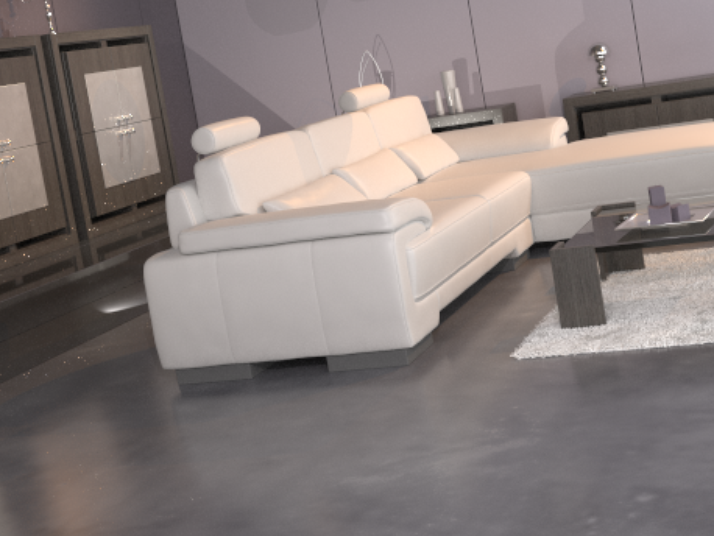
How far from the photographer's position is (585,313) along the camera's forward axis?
4568 mm

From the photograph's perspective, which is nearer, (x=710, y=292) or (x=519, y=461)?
(x=519, y=461)

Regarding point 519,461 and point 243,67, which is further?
point 243,67

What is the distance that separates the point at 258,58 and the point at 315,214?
469 cm

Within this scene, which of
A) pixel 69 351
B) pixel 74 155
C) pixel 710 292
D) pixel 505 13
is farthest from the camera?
pixel 505 13

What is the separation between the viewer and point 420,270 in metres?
4.58

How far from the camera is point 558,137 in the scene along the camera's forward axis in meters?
6.73

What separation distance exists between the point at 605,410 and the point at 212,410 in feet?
4.39

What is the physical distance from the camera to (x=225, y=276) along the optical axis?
466 centimetres

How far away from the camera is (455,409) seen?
12.9ft

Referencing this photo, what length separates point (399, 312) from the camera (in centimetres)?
448

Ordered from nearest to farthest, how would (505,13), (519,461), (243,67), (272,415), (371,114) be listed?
1. (519,461)
2. (272,415)
3. (371,114)
4. (505,13)
5. (243,67)

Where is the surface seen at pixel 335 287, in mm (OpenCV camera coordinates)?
(-68, 62, 4526)

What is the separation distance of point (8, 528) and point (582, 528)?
1.51m

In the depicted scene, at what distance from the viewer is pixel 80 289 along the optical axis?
19.6ft

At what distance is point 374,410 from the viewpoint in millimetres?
4061

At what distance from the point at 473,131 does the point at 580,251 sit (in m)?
2.50

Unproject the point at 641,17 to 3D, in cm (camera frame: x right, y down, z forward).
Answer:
(170, -150, 813)

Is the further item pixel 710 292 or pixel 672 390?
pixel 710 292

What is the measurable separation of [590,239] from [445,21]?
4.12 metres

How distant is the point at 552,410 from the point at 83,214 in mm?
4008

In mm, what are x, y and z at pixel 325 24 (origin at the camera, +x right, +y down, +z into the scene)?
(-207, -1572, 8828)

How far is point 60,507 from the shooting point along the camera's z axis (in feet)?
12.1
